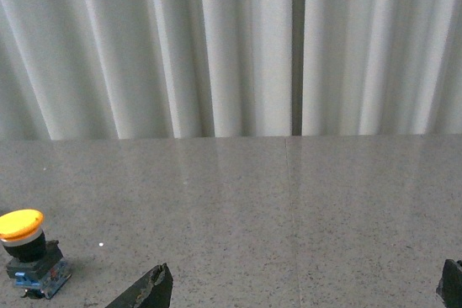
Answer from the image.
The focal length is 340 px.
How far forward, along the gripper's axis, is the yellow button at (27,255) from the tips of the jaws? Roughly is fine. The yellow button at (27,255) is 14cm ahead.
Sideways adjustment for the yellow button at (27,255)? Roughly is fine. Something like 21cm left.
